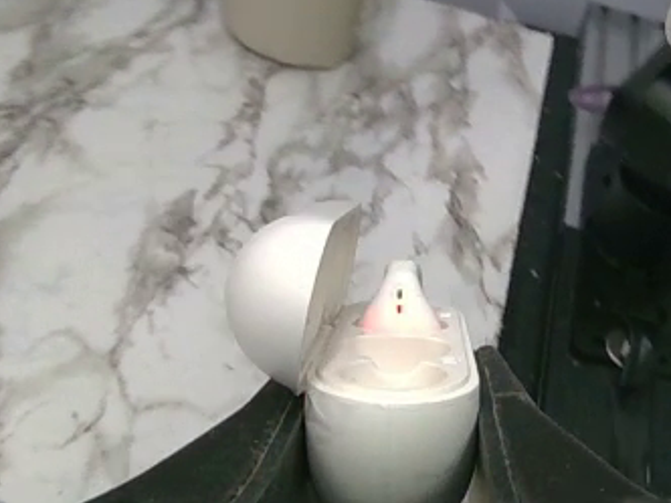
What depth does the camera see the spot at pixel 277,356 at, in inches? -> 4.1 inches
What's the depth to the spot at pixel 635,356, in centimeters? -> 45.2 centimeters
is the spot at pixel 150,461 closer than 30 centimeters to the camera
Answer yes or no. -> no
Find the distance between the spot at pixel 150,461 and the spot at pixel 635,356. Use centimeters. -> 27.6 centimeters
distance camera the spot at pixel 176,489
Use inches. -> 3.2 inches
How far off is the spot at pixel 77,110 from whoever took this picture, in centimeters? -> 55.2 centimeters
